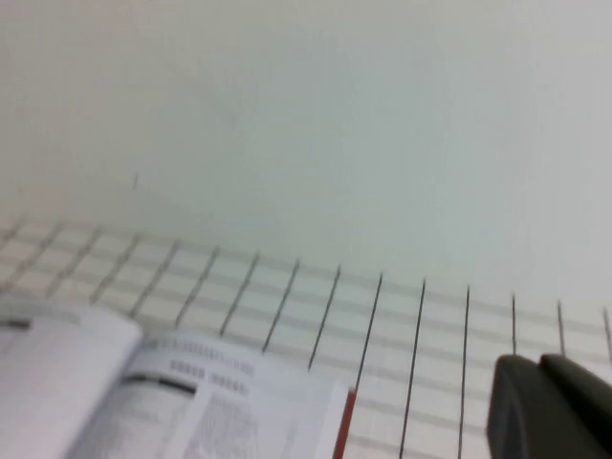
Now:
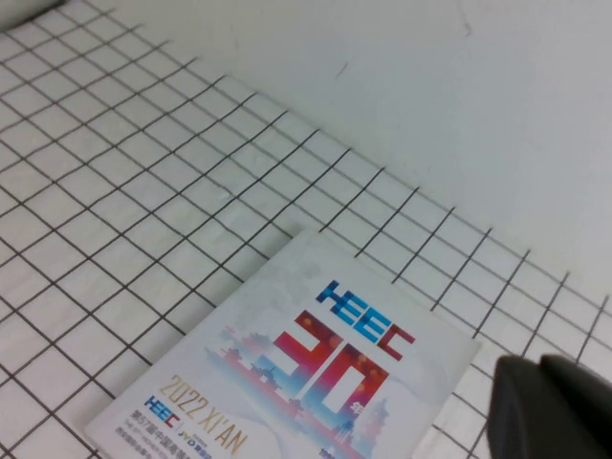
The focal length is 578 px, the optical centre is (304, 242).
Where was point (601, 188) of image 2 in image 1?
[422, 204]
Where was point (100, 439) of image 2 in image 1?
out of view
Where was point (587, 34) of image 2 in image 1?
[346, 72]
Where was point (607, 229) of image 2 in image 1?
[445, 237]
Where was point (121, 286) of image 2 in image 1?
out of view
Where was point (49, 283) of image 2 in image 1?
out of view
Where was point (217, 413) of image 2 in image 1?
out of view
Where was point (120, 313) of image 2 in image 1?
out of view
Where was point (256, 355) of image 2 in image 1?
out of view
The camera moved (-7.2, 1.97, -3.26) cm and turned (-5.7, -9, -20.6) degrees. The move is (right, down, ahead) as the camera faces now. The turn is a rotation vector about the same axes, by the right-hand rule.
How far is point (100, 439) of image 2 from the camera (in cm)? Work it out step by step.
Same point in image 1: out of view, so can't triangulate
Depth ~ 44.6 cm
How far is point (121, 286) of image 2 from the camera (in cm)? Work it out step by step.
Same point in image 1: out of view, so can't triangulate
Depth ~ 54.5 cm
